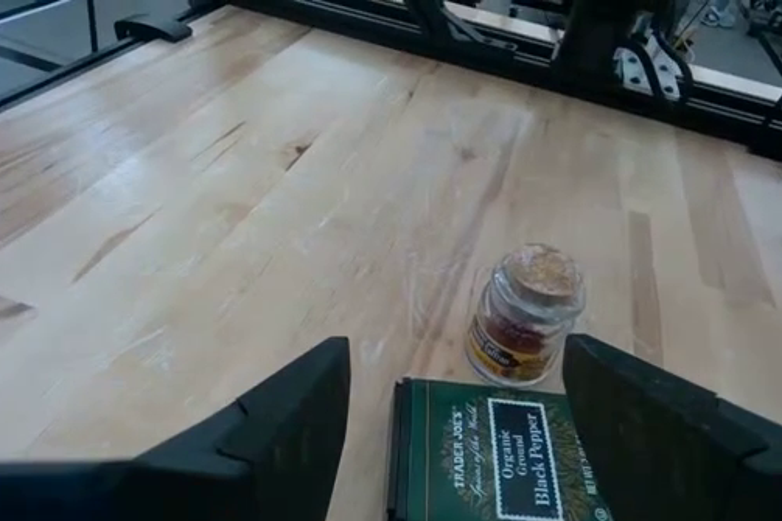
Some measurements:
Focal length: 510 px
**Question:** How far is the fingertip position from the small jar located at (x=530, y=305)? Roughly is fine.
**Answer:** roughly 94mm

**Question:** Report fingertip-to-dark green box located at (x=493, y=492) range. Roughly is fine.
**Answer:** roughly 72mm

